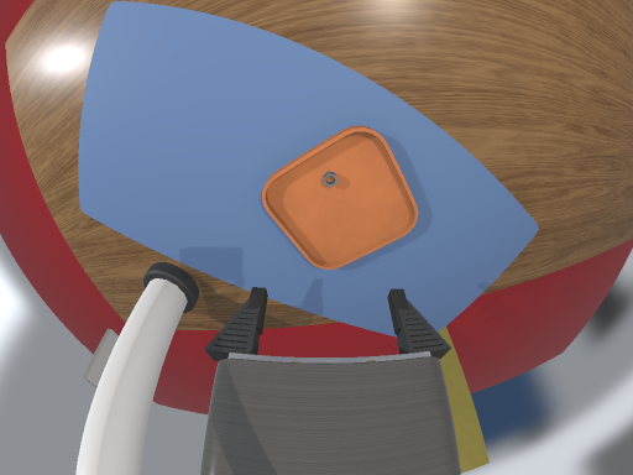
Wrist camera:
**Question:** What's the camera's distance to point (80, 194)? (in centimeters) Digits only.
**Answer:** 24

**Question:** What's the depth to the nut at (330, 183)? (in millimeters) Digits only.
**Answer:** 237

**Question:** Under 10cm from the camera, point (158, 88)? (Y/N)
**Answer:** N

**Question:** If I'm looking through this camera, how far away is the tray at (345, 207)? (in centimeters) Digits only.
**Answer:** 26

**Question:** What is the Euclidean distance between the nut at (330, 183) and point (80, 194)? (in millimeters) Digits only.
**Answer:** 354

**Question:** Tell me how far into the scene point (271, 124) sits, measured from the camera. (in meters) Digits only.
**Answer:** 0.21

